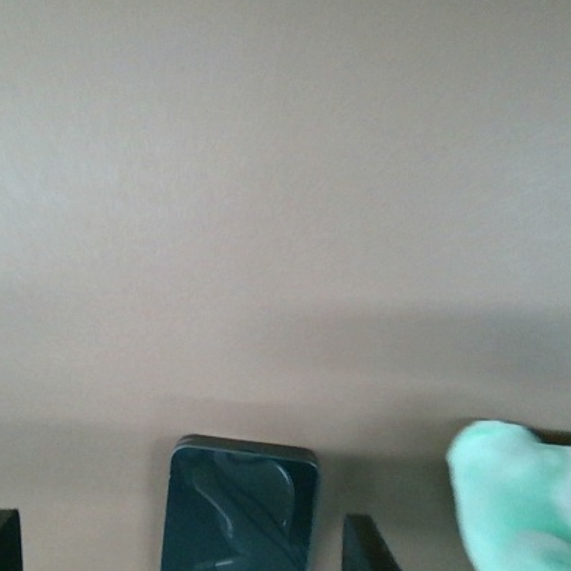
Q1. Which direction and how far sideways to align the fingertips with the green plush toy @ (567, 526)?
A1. 145 millimetres to the right

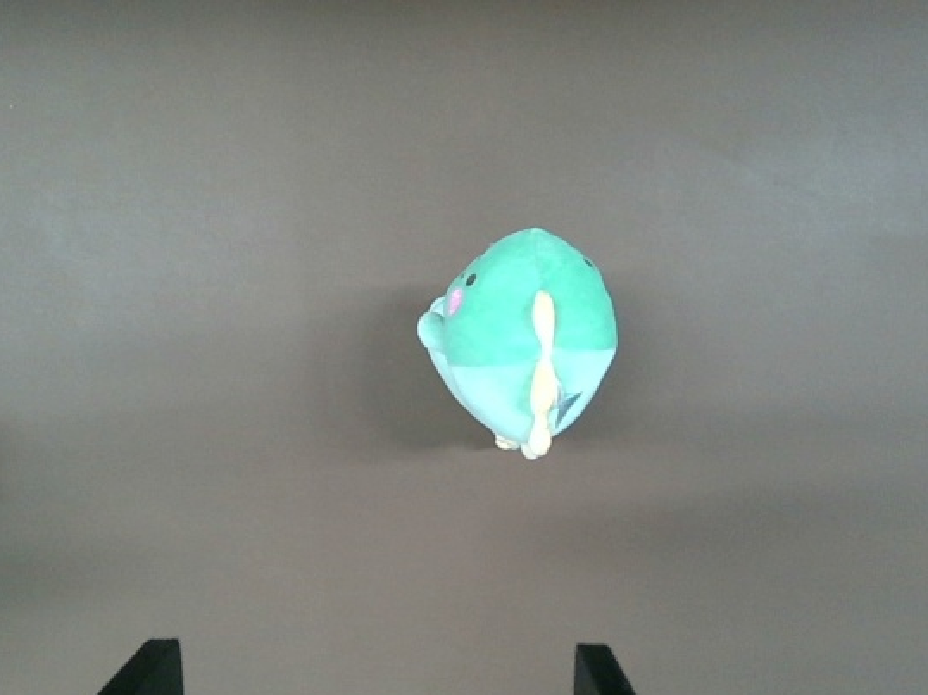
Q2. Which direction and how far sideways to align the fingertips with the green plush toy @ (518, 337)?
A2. 62 millimetres to the right

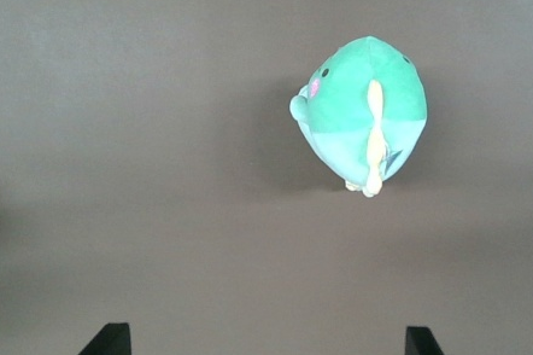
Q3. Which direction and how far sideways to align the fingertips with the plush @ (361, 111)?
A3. 58 millimetres to the right

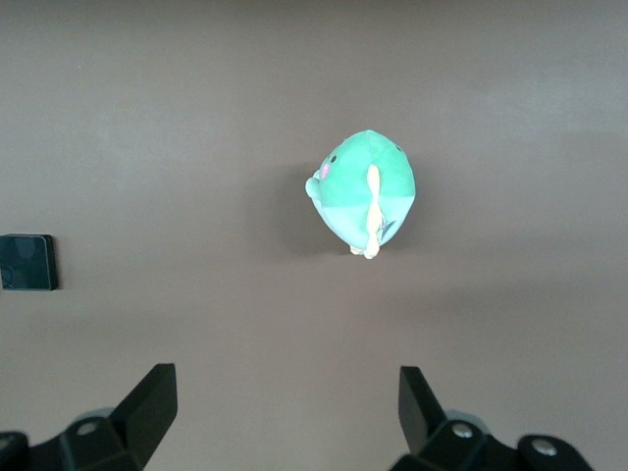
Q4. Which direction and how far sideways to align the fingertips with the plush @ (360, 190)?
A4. 57 millimetres to the right

